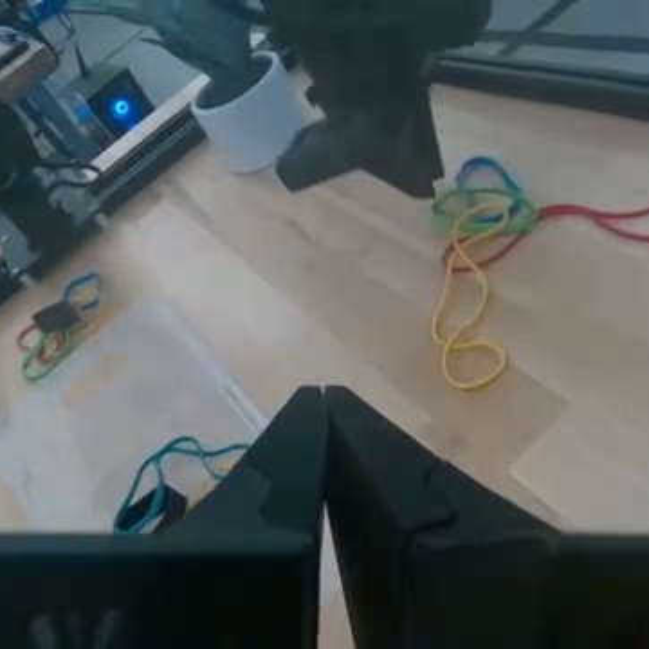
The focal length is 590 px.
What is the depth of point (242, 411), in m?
0.380
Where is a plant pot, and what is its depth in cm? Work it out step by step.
Position in the image: (249, 125)
Endpoints: (211, 142), (295, 88)
Size in the image = √((295 − 211)² + (142 − 88)²) = 100 px
Real size ≈ 9.6 cm
Depth = focal length × real size ÷ size in the image = 590 × 9.6 ÷ 100 = 56.6 cm
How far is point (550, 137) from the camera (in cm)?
41.3
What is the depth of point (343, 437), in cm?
8.6
